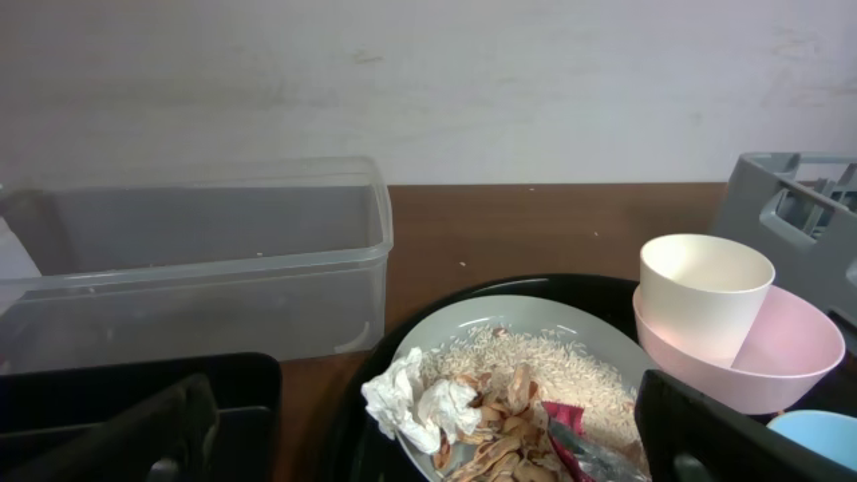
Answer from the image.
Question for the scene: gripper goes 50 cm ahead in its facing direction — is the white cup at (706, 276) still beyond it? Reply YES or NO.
NO.
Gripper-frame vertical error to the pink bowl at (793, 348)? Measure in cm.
Move the gripper 12.0 cm down.
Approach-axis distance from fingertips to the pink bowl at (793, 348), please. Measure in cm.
That'd be 15.8 cm.
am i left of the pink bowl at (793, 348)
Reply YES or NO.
YES.
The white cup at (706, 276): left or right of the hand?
The answer is right.
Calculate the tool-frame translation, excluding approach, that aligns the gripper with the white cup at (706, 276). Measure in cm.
You'd move 20.3 cm right and 9.0 cm down.
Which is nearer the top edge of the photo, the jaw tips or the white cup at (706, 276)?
The white cup at (706, 276) is nearer the top of the photo than the jaw tips.
